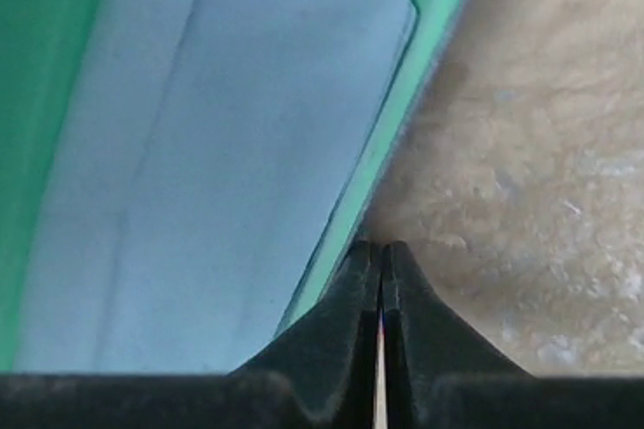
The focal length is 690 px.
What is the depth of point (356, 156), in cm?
13.8
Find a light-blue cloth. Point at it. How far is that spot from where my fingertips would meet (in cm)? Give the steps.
Where the fingertips would meet: at (381, 256), depth ≈ 15.0 cm
Light-blue cloth: at (245, 51), depth ≈ 13.6 cm
Forward = object depth - fingertip depth = 13.6 - 15.0 = -1.4 cm
Right of the fingertips ≈ -2.7 cm
Down from the fingertips ≈ -4.2 cm
Straight-line distance = √(forward² + right² + down²) = √((-1.4)² + (-2.7)² + (-4.2)²) = 5.2 cm
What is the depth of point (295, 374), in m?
0.080
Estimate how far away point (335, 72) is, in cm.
13.5
